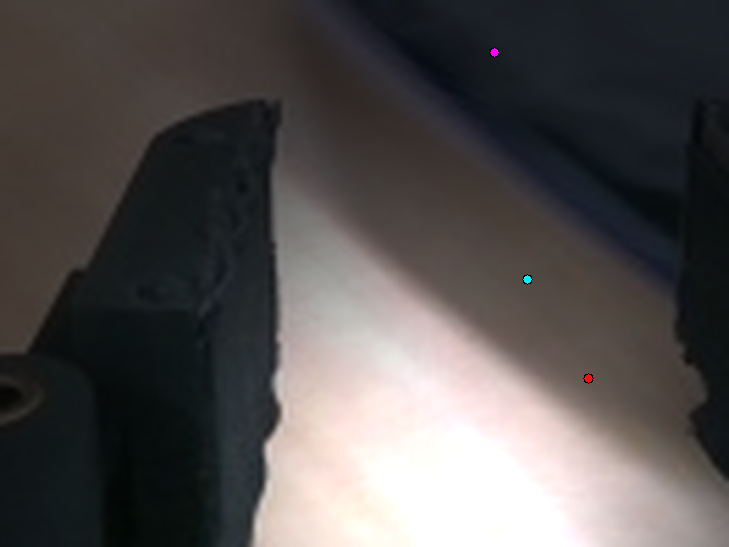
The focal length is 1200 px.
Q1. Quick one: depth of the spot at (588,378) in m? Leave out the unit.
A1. 0.191

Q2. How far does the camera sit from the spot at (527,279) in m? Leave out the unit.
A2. 0.200

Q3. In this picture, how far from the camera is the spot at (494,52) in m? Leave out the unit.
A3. 0.204

